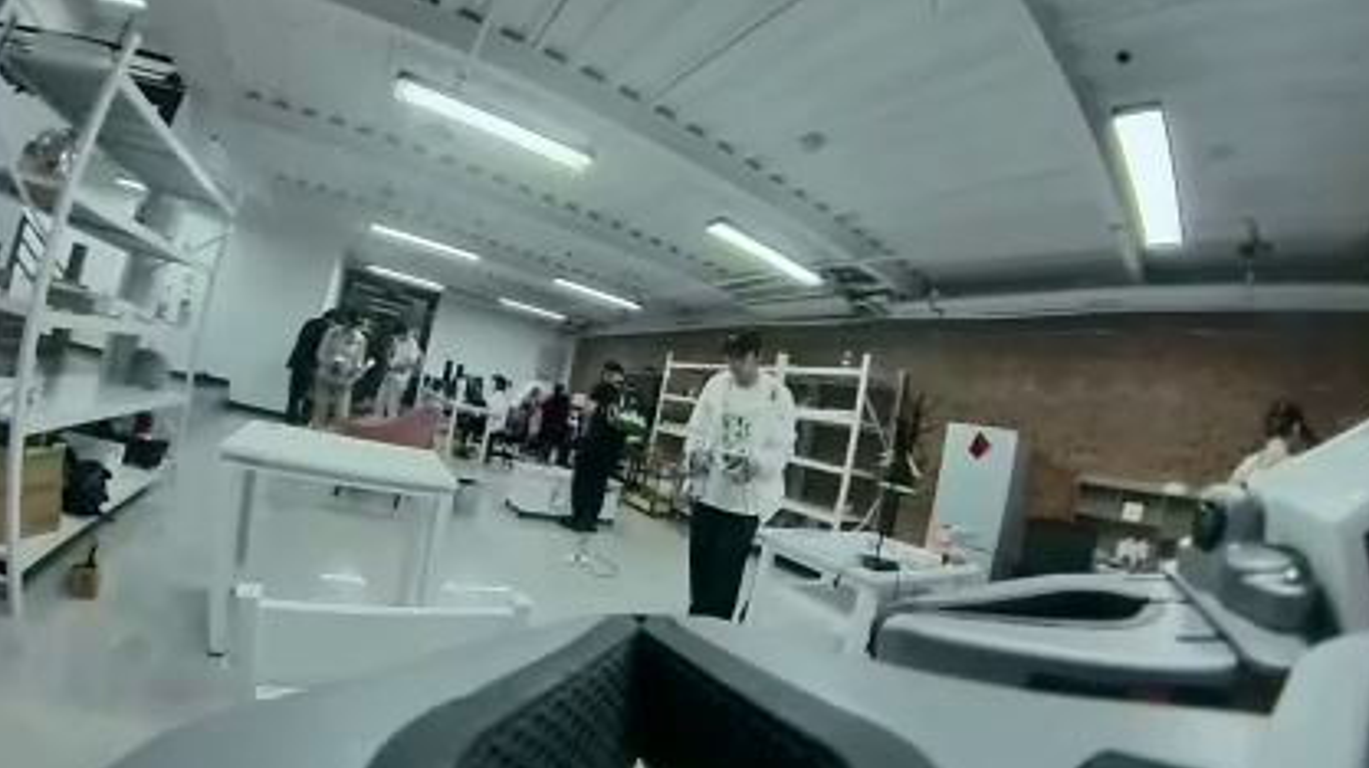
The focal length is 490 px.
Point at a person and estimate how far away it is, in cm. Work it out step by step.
Pixel: (733, 480)
Endpoints: (687, 475), (782, 475)
Apparent span = 782 - 687 = 95 px
Real span ~ 45.2 cm
Distance = focal length * real span / apparent span = 490 * 45.2 / 95 = 233.1 cm
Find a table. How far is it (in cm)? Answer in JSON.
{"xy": [333, 457], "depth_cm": 161.1}
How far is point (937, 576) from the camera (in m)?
1.533
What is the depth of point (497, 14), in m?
2.187
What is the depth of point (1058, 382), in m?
3.130
